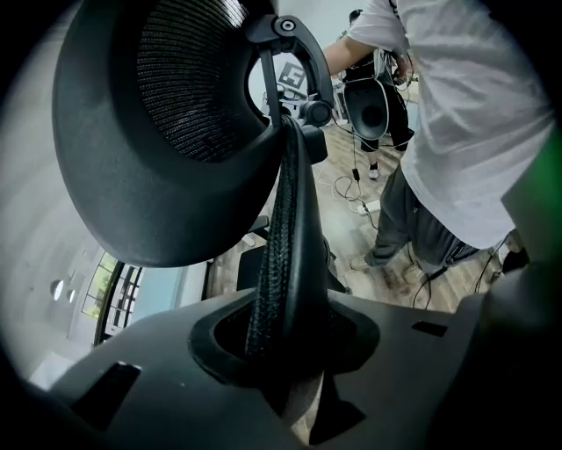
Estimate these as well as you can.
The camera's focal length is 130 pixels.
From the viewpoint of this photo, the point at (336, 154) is 212 cm away.
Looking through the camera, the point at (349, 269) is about 102 cm away.
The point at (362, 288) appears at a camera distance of 88 cm.
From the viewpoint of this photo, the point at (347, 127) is 262 cm away.
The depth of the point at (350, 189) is 152 cm.
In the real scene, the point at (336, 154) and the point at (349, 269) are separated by 202 cm, point to point.
